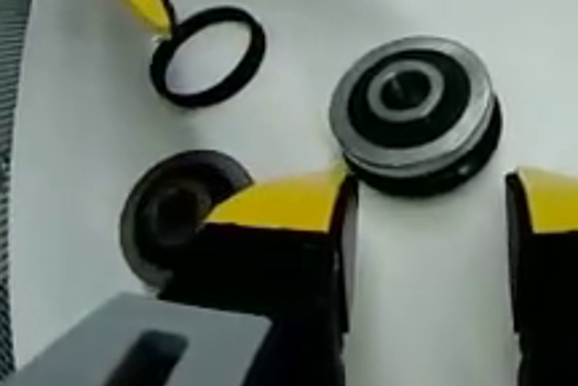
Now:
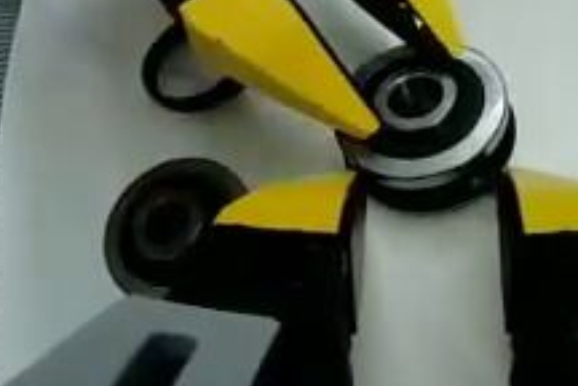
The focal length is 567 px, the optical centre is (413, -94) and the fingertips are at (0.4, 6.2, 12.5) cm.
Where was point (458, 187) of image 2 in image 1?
[446, 175]
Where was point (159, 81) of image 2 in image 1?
[166, 78]
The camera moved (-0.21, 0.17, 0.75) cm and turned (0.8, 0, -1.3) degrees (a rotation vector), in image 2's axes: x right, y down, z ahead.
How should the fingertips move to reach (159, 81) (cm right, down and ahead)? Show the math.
Same point in image 1: (166, 78)
Lens distortion: too large to triangulate
Depth by eye: about 17.4 cm
Right of the camera: about -8.7 cm
Down from the camera: about 6.0 cm
Offset = (right, down, depth) - fingertips = (-8.7, 6.0, 17.4) - (0.4, 6.2, 12.5) = (-9.1, -0.2, 4.9) cm
If I closed now, would that point be between the fingertips? no
